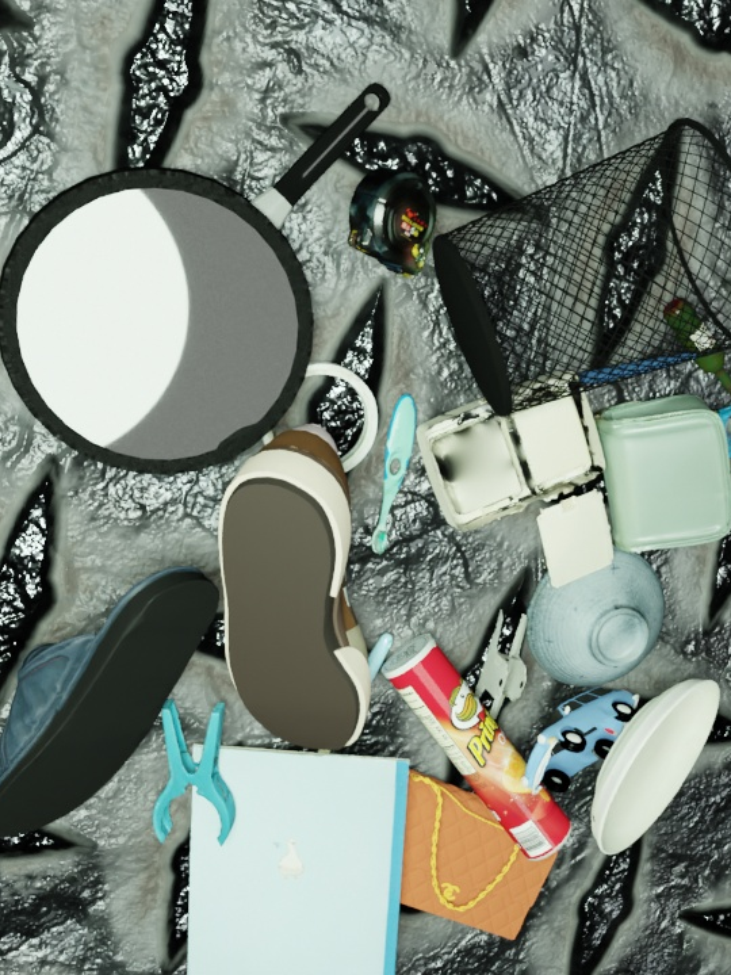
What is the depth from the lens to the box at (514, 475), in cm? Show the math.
Opposite edges: (422, 462), (604, 462)
True size parallel to the image plane ≈ 15.3 cm
Size in the image = 604 - 422 = 182 px
Focal length ≈ 1240 px
Distance = focal length · true size / size in the image = 1240 · 15.3 / 182 = 104.2 cm
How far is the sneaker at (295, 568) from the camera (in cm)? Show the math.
Opposite edges: (287, 429), (326, 750)
True size parallel to the image plane ≈ 25.4 cm
Size in the image = √((326 - 287)² + (750 - 429)²) = 323 px
Distance = focal length · true size / size in the image = 1240 · 25.4 / 323 = 97.5 cm
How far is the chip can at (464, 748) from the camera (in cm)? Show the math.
Opposite edges: (401, 649), (557, 849)
True size parallel to the image plane ≈ 21.7 cm
Size in the image = √((557 - 401)² + (849 - 649)²) = 254 px
Distance = focal length · true size / size in the image = 1240 · 21.7 / 254 = 105.9 cm
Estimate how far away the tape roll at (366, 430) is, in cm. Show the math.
Opposite edges: (312, 362), (354, 469)
True size parallel to the image plane ≈ 9.0 cm
Size in the image = √((354 - 312)² + (469 - 362)²) = 115 px
Distance = focal length · true size / size in the image = 1240 · 9.0 / 115 = 97.0 cm
